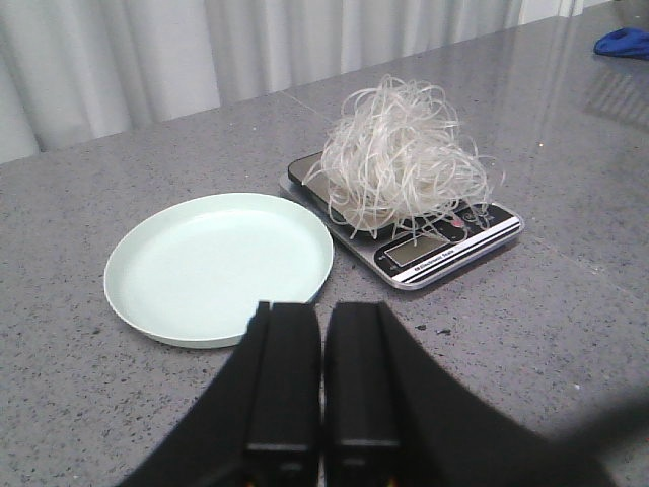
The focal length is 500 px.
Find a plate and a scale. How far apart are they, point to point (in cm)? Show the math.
Plate: pixel (188, 276), depth ≈ 41.4 cm
Scale: pixel (409, 263), depth ≈ 39.2 cm
Offset across the image ≈ 18.1 cm
Depth offset = 41.4 - 39.2 = 2.2 cm
Total distance = √(offset across the image² + depth offset²) = √(18.1² + 2.2²) = 18.2 cm
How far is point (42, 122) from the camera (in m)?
0.628
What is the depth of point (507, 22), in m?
1.002
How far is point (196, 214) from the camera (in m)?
0.475
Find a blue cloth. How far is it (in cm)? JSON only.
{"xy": [625, 43], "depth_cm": 83.7}
